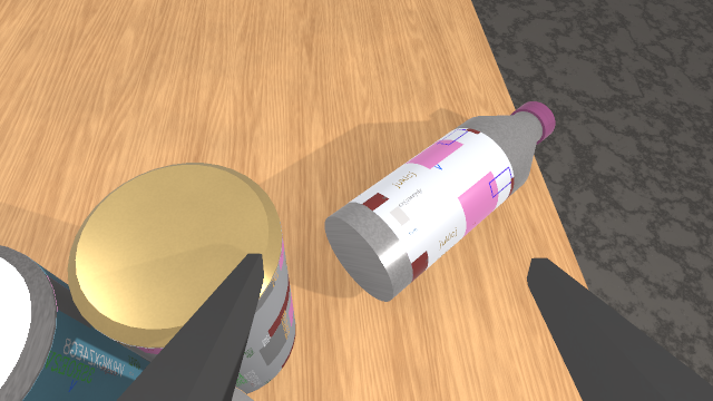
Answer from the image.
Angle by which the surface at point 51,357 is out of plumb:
1 deg
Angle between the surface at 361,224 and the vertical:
79 deg
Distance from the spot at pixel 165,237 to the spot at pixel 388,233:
112 mm
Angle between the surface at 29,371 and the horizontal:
46 deg
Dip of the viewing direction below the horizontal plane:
57 deg
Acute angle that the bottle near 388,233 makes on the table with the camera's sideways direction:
41 deg
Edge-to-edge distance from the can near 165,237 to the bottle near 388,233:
40 mm
